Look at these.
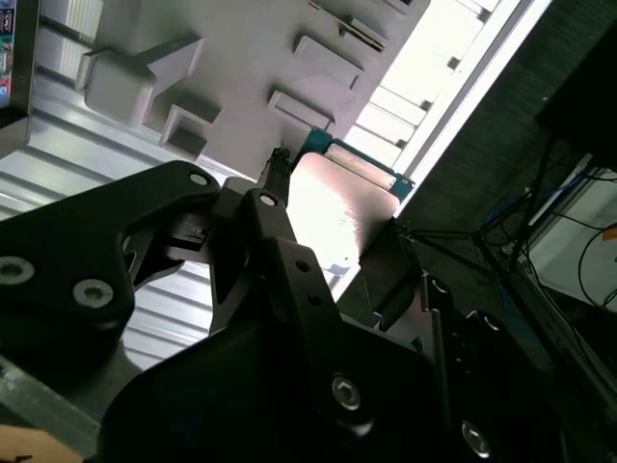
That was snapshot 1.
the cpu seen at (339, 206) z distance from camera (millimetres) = 144
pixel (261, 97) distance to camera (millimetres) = 328
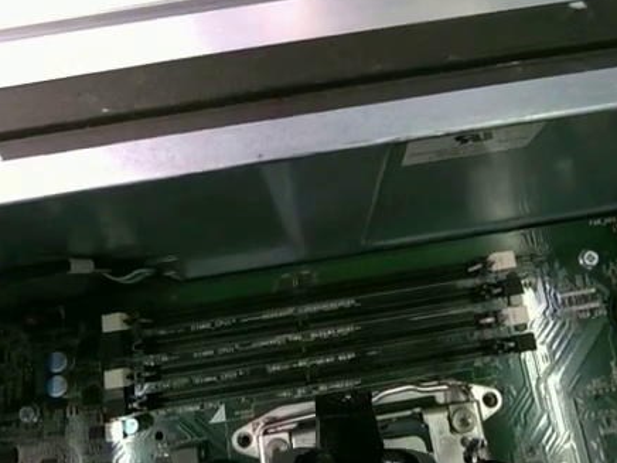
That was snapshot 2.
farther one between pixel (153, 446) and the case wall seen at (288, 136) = pixel (153, 446)
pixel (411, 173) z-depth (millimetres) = 136
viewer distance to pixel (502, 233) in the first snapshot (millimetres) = 1332
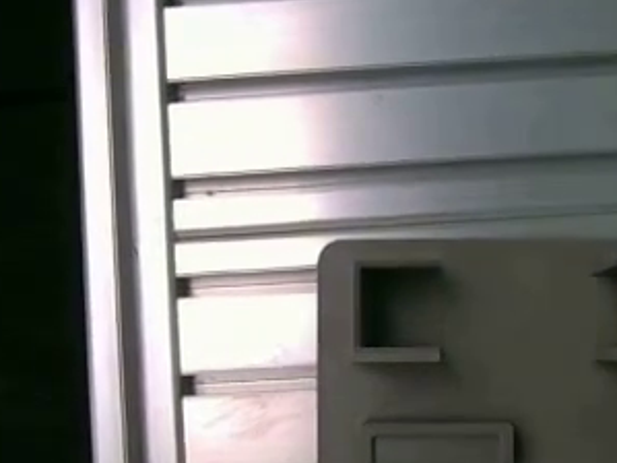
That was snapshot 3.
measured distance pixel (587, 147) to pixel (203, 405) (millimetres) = 187
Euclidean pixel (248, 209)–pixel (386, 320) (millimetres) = 73
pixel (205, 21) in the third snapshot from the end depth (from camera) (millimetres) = 296
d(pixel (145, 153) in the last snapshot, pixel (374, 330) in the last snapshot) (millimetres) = 120
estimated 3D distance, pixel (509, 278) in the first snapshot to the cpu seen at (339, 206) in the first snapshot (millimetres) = 1084
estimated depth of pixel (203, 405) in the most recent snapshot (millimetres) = 332
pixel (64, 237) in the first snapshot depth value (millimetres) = 69
